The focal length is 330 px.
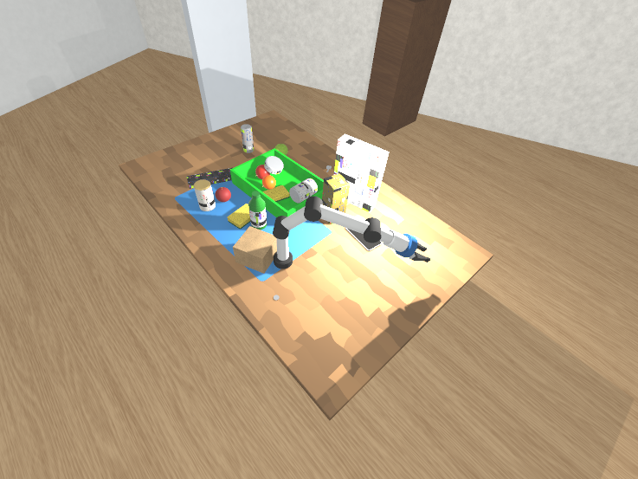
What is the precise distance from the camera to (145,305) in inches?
80.03

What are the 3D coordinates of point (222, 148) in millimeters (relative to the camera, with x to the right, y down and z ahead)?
(-500, -469, 1728)

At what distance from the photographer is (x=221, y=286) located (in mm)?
1169

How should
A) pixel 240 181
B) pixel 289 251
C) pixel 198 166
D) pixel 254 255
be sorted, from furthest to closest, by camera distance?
pixel 198 166, pixel 240 181, pixel 289 251, pixel 254 255

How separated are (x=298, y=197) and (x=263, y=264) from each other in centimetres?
39.0

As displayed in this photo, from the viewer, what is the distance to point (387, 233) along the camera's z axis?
104.8 centimetres

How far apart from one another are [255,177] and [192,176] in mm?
280

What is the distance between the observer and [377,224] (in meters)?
1.026

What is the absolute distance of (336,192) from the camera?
1.283 metres

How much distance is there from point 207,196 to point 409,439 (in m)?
1.494

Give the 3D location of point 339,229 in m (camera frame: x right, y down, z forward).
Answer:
(0.086, -0.044, 1.391)

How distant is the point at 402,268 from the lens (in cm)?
126.9

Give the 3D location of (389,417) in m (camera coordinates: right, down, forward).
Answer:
(0.359, 0.909, 1.687)

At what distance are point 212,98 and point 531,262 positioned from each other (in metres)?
2.630

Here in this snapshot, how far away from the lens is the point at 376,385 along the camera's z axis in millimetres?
1792

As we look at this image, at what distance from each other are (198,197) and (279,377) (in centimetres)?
104.7

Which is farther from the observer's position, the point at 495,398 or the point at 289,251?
the point at 495,398

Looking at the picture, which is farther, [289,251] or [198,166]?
[198,166]

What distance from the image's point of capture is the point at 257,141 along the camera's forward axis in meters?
1.790

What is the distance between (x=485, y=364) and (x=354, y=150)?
147.4 centimetres

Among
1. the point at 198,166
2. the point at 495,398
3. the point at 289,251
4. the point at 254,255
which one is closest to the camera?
the point at 254,255

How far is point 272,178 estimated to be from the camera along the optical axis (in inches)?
57.53

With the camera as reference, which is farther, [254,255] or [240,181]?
[240,181]
